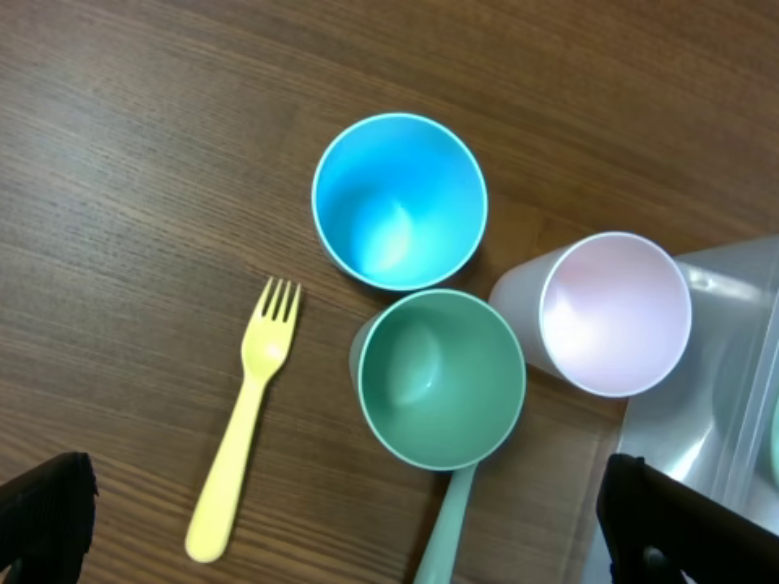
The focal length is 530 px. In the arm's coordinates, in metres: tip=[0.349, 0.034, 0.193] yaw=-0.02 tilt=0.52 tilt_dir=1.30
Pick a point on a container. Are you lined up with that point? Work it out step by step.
Container: at (768, 284)
Spot straight below the gripper: (295, 367)
Error right in the image: about 0.219 m
Error up in the image: about 0.046 m
Image right, in the arm's axes = (cos(yaw), sin(yaw)) = (cos(-0.02), sin(-0.02)) = (1.000, -0.020)
Image up, in the arm's axes = (-sin(yaw), cos(yaw)) = (0.020, 1.000)
Move = error right * image right + error up * image up = 0.219 * (1.000, -0.020) + 0.046 * (0.020, 1.000) = (0.220, 0.042) m
New position = tip + move = (0.349, 0.034) + (0.220, 0.042) = (0.569, 0.076) m
Distance to move = sqrt(0.220^2 + 0.042^2) = 0.224 m
Lined up (within 0.02 m)? 0.224 >= 0.02, so no
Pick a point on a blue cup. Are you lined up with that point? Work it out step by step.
Blue cup: at (401, 205)
Spot straight below the gripper: (295, 367)
Error right in the image: about 0.059 m
Error up in the image: about 0.094 m
Image right, in the arm's axes = (cos(yaw), sin(yaw)) = (cos(-0.02), sin(-0.02)) = (1.000, -0.020)
Image up, in the arm's axes = (-sin(yaw), cos(yaw)) = (0.020, 1.000)
Move = error right * image right + error up * image up = 0.059 * (1.000, -0.020) + 0.094 * (0.020, 1.000) = (0.061, 0.093) m
New position = tip + move = (0.349, 0.034) + (0.061, 0.093) = (0.410, 0.127) m
Distance to move = sqrt(0.061^2 + 0.093^2) = 0.111 m
Lined up (within 0.02 m)? 0.111 >= 0.02, so no
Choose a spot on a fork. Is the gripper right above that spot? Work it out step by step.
Fork: at (271, 325)
Spot straight below the gripper: (295, 367)
Error right in the image: about -0.014 m
Error up in the image: about 0.025 m
Image right, in the arm's axes = (cos(yaw), sin(yaw)) = (cos(-0.02), sin(-0.02)) = (1.000, -0.020)
Image up, in the arm's axes = (-sin(yaw), cos(yaw)) = (0.020, 1.000)
Move = error right * image right + error up * image up = -0.014 * (1.000, -0.020) + 0.025 * (0.020, 1.000) = (-0.013, 0.025) m
New position = tip + move = (0.349, 0.034) + (-0.013, 0.025) = (0.336, 0.059) m
Distance to move = sqrt((-0.013)^2 + 0.025^2) = 0.028 m
Lined up (within 0.02 m)? 0.028 >= 0.02, so no
